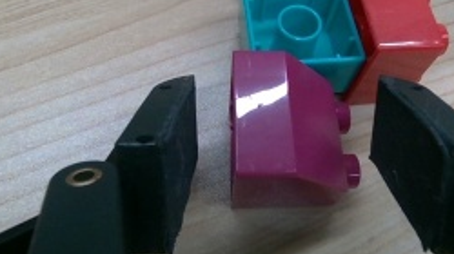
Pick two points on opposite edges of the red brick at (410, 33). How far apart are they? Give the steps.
Actual span ≈ 2.2 cm
Opposite edges: (361, 33), (446, 34)
Span in pixels = √((446 − 361)² + (34 − 33)²) = 85 px
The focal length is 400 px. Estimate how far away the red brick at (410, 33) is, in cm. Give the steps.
Distance = focal length × actual span / span in pixels = 400 × 2.2 / 85 = 10.4 cm
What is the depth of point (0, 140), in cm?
11.5
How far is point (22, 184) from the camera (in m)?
0.109
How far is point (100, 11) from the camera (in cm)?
13.9
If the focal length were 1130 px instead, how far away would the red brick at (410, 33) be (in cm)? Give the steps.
Distance = focal length × actual span / span in pixels = 1130 × 2.2 / 85 = 29.2 cm
